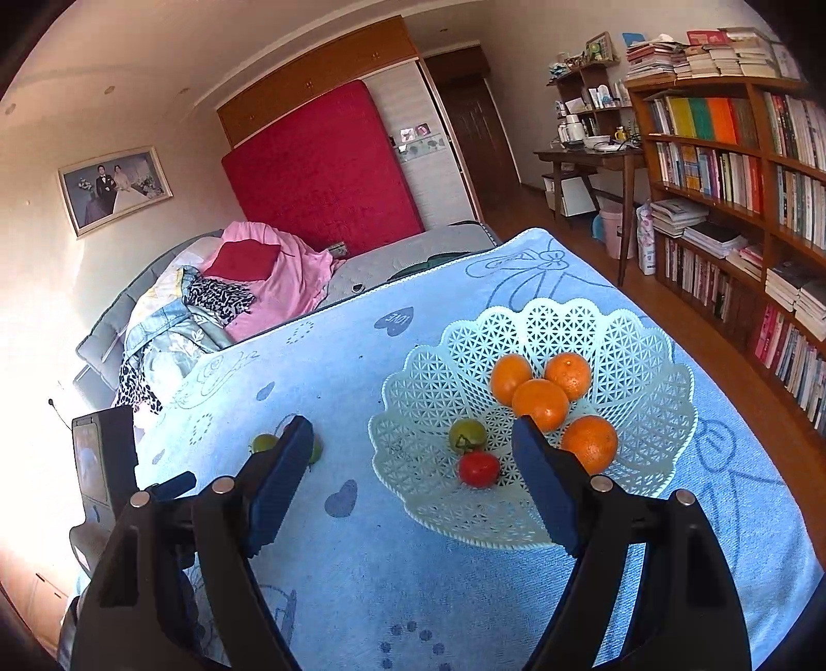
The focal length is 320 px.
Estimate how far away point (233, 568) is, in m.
0.045
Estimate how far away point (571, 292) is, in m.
0.346
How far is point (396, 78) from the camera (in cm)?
246.4
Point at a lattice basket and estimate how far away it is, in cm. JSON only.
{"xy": [644, 392], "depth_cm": 17.6}
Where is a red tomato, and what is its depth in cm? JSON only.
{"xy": [477, 467], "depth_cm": 18.6}
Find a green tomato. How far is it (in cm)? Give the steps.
Location: (469, 434)
Edge pixels: (448, 439), (485, 430)
Size in pixels = sqrt((485 - 448)^2 + (439 - 430)^2) = 38 px
Physical size: about 2.6 cm
Distance = focal length * physical size / size in pixels = 320 * 2.6 / 38 = 21.9 cm
